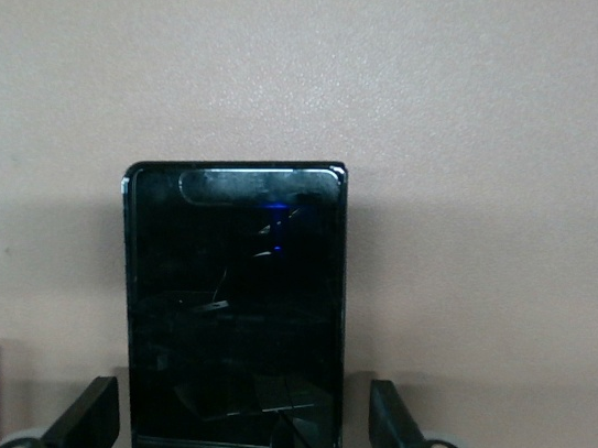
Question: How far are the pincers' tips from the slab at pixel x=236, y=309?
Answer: That's about 47 millimeters.

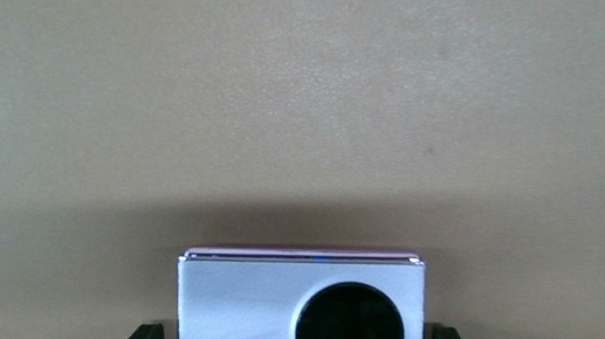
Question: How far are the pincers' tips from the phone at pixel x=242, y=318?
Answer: That's about 37 millimeters.

